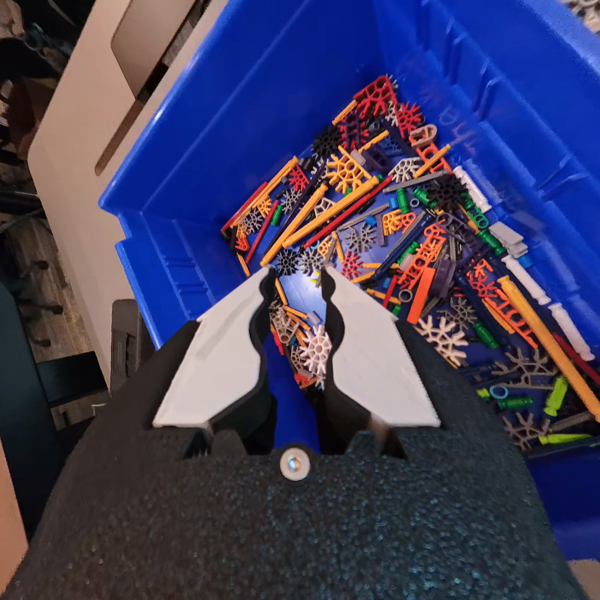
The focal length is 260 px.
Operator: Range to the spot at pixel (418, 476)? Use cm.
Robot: It's 5.0 centimetres away.
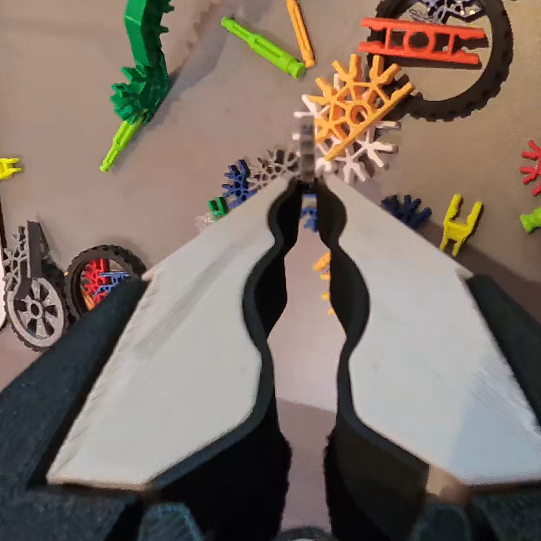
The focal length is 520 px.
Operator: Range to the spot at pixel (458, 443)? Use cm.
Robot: It's 6.7 centimetres away.
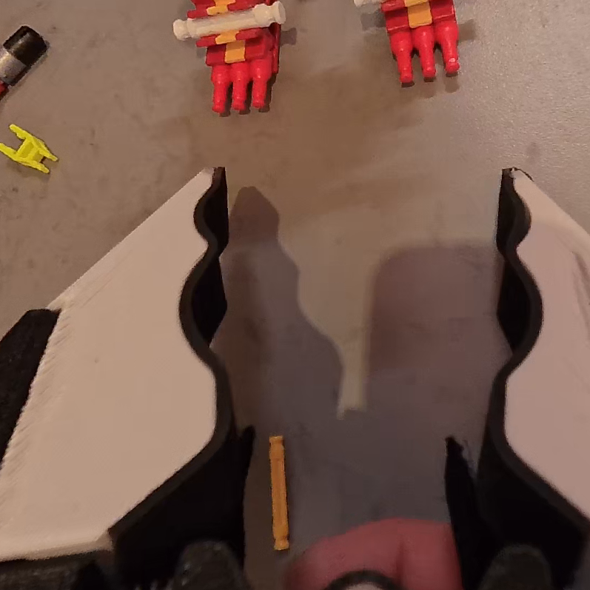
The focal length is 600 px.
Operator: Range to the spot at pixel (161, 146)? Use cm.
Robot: It's 18.7 centimetres away.
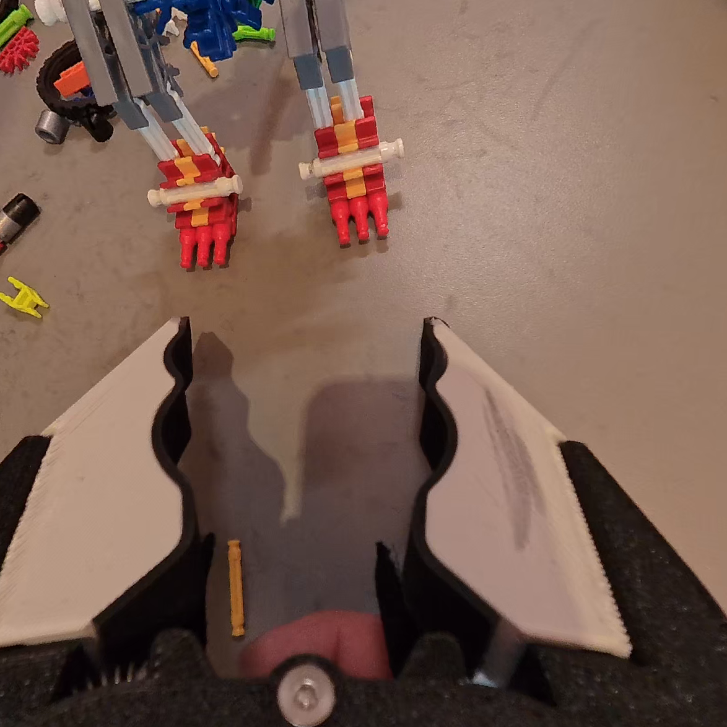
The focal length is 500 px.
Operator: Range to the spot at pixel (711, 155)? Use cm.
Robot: It's 16.2 centimetres away.
